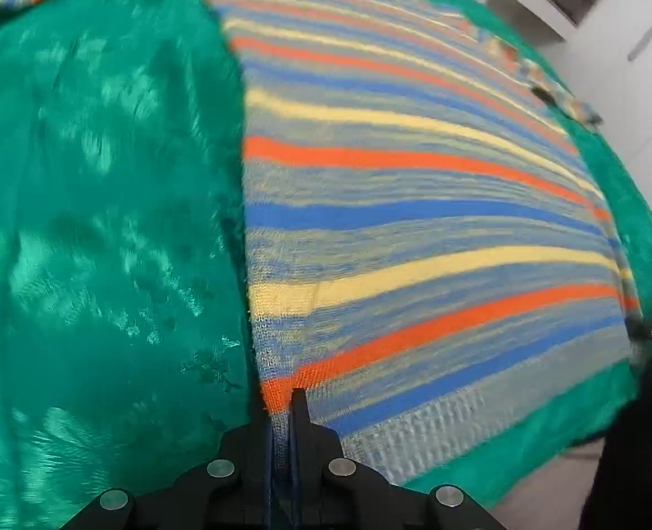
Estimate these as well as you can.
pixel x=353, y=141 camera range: 0.15 m.
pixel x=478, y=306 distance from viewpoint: 0.14 m.
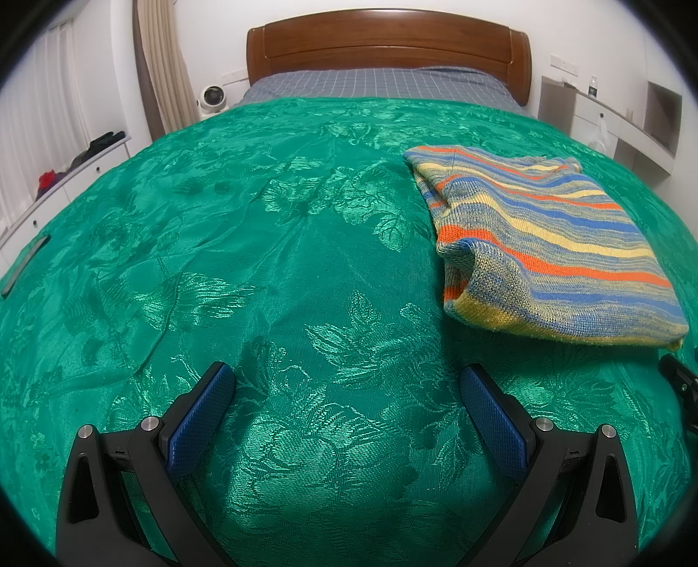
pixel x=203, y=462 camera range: 0.07 m.
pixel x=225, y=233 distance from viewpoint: 0.16 m.
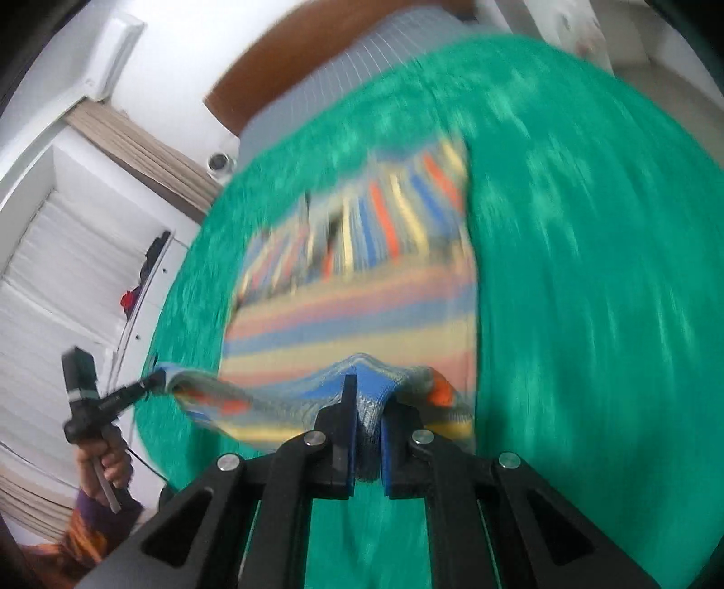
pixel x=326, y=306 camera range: 0.27 m.
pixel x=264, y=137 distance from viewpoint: 1.16 m.
